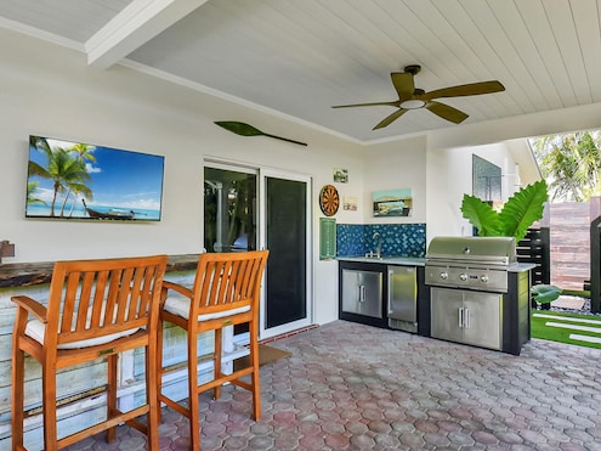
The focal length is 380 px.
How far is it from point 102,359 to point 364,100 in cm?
335

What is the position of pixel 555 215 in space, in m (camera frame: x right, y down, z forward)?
(4.55, -0.17, 6.90)

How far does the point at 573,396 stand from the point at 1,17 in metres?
4.69

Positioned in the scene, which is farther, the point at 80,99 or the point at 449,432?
the point at 80,99

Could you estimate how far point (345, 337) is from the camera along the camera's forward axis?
440 cm

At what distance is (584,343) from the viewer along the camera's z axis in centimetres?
416

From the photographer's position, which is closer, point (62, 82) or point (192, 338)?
point (192, 338)

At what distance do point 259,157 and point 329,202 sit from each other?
1.30m

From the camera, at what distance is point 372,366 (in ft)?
11.2

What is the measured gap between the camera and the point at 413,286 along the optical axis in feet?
14.9

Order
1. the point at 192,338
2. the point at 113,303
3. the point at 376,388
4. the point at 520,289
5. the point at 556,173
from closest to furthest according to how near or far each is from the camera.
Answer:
the point at 113,303, the point at 192,338, the point at 376,388, the point at 520,289, the point at 556,173

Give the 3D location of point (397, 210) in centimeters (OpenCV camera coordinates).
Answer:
(135, -20, 533)

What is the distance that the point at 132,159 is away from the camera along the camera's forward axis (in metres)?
2.96

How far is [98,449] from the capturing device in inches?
81.3

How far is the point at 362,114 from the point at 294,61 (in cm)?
154

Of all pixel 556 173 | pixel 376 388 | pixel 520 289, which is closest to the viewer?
pixel 376 388

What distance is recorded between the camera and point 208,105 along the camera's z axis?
367 cm

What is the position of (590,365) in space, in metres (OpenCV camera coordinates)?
(2.64, 1.28, 3.49)

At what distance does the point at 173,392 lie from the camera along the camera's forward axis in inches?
103

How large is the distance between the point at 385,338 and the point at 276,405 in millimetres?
2065

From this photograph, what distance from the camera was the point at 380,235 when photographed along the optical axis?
218 inches

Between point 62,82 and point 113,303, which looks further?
point 62,82

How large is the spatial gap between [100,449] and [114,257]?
1359 mm
